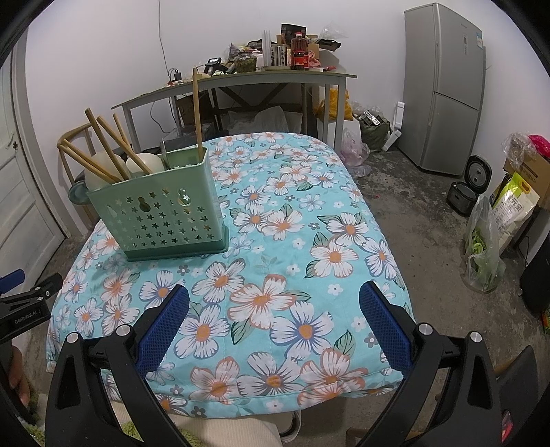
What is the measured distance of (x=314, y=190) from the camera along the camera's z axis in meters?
0.393

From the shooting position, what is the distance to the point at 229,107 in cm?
172.1

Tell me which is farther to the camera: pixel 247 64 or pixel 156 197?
pixel 247 64

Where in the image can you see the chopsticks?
(110,144)

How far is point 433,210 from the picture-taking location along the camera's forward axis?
112.3cm

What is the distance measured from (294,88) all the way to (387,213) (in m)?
1.297

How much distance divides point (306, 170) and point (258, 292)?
0.989 ft

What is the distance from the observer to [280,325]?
21.4 centimetres

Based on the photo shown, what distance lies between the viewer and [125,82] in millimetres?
1175

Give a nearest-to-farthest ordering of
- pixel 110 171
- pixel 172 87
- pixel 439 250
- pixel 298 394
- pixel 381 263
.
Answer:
pixel 298 394 < pixel 110 171 < pixel 381 263 < pixel 172 87 < pixel 439 250

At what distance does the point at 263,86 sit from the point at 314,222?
1.688 meters

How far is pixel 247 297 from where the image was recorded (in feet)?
0.794

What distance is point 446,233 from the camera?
96.0cm

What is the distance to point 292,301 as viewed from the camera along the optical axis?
235mm

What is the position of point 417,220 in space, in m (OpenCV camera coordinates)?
(0.878, -0.041, 1.065)

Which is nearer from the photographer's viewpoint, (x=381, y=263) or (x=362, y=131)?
(x=381, y=263)

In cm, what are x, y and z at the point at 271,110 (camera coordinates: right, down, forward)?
(-1.0, -80.0, 130.0)

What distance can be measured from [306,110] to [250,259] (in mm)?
1539

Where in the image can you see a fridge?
[443, 86]
